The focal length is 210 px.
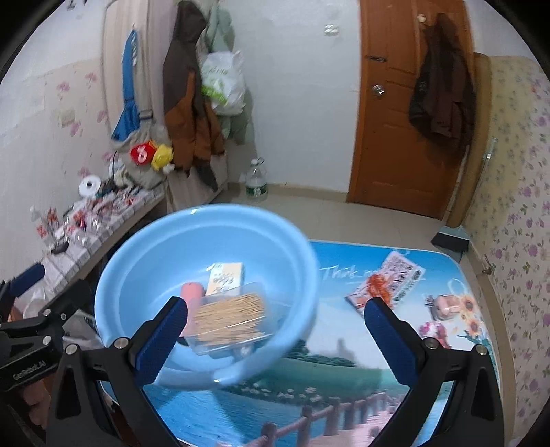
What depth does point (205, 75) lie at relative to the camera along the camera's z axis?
2.695 ft

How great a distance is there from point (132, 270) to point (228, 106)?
1002mm

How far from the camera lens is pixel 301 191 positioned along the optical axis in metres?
1.680

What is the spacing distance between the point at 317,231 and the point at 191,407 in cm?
127.7

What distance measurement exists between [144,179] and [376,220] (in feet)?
5.005

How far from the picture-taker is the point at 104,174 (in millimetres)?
944

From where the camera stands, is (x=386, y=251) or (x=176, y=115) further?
(x=176, y=115)

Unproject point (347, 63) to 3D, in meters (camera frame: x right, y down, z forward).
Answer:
(0.478, -1.149, 0.986)

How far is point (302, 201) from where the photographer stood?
164.6cm

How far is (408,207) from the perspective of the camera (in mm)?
1494

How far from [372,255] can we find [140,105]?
1.096m

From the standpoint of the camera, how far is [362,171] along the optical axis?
144.2cm

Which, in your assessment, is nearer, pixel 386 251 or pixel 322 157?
pixel 386 251

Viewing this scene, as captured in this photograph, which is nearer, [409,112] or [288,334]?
[288,334]

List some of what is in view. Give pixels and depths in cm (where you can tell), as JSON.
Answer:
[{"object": "printed packet", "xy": [385, 285], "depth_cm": 29.8}, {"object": "clear toothpick box", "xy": [230, 316]}]

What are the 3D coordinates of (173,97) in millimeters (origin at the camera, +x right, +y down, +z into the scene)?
(-476, -650, 741)

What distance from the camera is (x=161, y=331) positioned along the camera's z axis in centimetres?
7.5

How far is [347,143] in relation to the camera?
1363 mm
